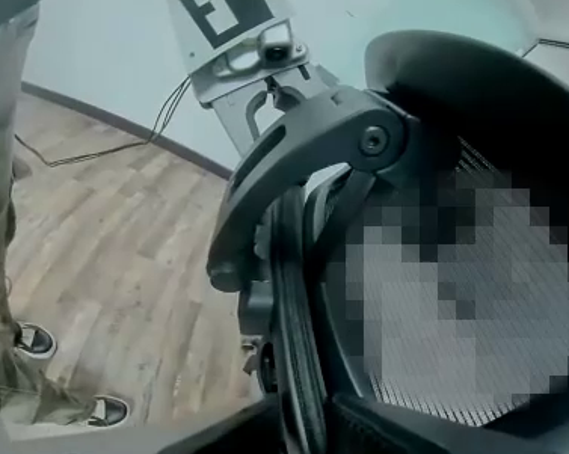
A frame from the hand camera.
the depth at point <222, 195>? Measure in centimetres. 173.8 cm
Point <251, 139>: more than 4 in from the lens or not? Yes
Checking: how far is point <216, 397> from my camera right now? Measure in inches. 28.9 in
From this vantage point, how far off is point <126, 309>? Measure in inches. 32.0 in
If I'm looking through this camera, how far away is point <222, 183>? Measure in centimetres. 185.6 cm
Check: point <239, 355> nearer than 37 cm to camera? No
